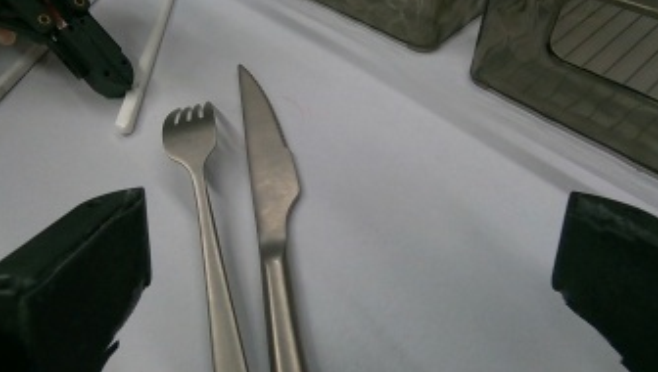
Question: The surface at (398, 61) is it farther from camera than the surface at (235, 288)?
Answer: yes

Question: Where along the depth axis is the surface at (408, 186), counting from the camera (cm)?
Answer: ~18.3 cm

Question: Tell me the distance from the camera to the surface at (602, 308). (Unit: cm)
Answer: ~7.9 cm

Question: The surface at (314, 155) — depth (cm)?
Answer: ~19.6 cm

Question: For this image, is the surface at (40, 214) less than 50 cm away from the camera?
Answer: yes

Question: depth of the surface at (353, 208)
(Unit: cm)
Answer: ~17.8 cm

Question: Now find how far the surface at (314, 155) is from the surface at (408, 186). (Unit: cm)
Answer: ~4.5 cm

